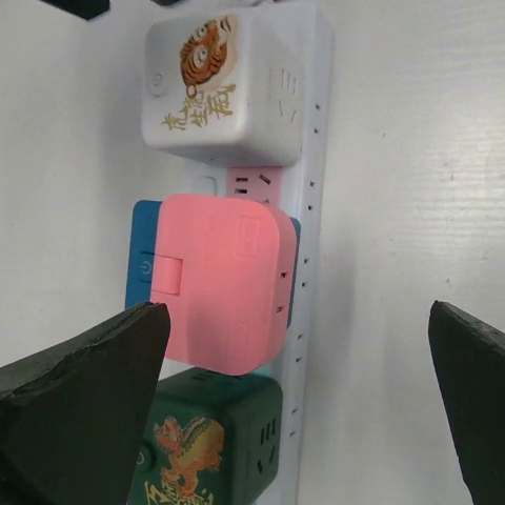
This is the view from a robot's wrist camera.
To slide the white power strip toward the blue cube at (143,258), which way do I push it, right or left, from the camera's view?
Left.

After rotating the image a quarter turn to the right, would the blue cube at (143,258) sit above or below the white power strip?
Above.

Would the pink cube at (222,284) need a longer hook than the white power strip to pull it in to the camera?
No.

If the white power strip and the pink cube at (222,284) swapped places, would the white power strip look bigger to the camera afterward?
Yes.

